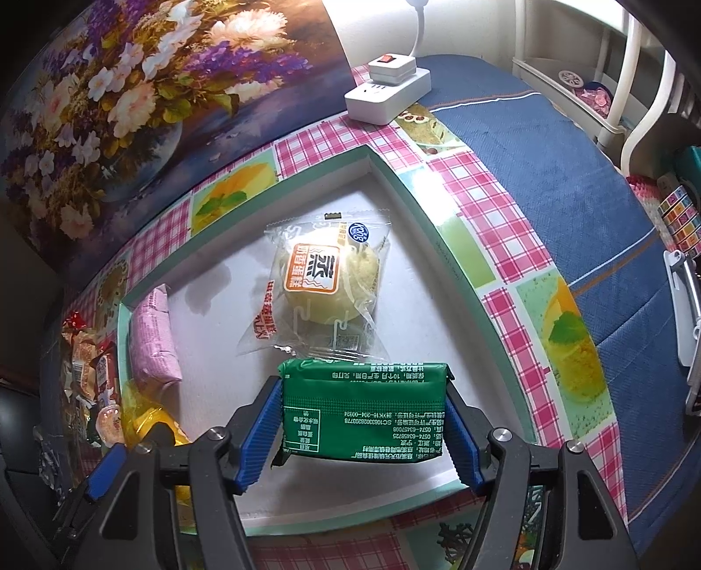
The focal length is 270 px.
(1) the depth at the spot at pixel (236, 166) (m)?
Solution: 0.263 m
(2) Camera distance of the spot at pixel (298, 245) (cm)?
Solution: 14.0 cm
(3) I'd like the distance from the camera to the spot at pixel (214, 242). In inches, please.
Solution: 8.1 in
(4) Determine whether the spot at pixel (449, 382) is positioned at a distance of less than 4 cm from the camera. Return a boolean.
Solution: false
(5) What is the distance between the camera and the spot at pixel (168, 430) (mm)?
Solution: 129 mm
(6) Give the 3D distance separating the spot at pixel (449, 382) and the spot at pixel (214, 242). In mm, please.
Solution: 211 mm
